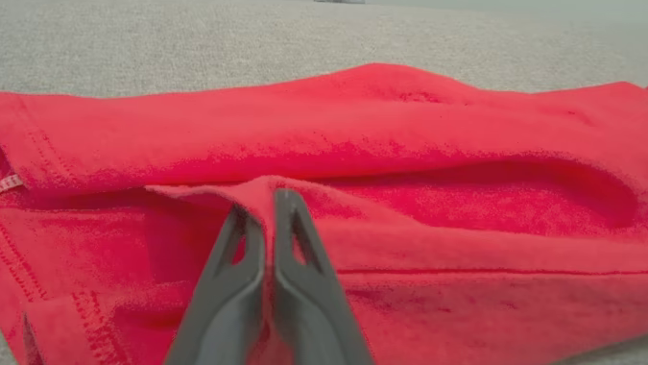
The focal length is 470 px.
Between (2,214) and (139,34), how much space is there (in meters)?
0.167

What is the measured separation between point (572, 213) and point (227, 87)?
7.10 inches

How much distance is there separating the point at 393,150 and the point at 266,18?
0.670ft

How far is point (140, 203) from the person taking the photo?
0.611ft

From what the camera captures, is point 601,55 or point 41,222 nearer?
point 41,222

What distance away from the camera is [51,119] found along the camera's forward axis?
7.24 inches

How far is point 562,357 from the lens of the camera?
183mm

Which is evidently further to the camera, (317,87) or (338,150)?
(317,87)

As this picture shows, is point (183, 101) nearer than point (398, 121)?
No

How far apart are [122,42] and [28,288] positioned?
0.594ft

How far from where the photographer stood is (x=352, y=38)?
1.145 ft

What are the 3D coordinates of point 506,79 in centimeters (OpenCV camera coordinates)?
(12.5, -7.1, 34.5)

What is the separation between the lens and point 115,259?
17.1 centimetres

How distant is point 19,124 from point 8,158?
18mm

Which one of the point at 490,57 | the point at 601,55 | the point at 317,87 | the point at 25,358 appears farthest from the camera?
the point at 601,55

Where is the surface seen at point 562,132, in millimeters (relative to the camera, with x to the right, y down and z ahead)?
(100, -21, 215)

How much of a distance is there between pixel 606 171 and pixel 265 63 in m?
0.187

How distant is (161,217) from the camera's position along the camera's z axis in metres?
0.186

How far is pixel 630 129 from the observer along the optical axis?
0.807 ft

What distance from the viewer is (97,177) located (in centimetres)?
17.1

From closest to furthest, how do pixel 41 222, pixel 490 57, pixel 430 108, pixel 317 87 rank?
pixel 41 222
pixel 430 108
pixel 317 87
pixel 490 57

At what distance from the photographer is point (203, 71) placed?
0.894ft

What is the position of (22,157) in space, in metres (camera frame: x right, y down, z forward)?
(-0.117, -0.010, 0.168)
